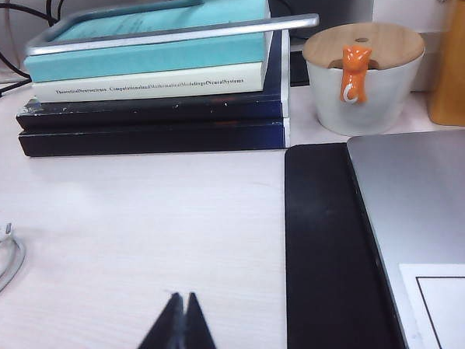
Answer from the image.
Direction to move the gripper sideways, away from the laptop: left.
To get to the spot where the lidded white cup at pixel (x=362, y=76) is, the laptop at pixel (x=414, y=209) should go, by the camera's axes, 2.2 centimeters left, 10.5 centimeters up and 3.8 centimeters forward.
